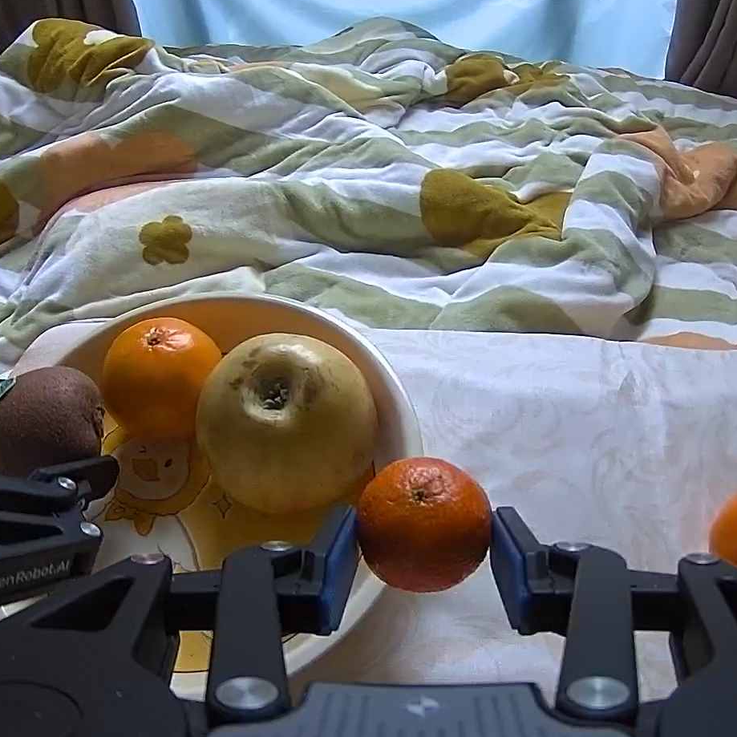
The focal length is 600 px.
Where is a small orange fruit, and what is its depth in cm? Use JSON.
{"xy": [423, 513], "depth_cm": 12.5}
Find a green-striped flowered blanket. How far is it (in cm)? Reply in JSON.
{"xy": [387, 176], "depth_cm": 66.2}
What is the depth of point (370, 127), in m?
0.76
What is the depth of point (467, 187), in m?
0.64
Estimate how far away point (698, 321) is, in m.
0.57
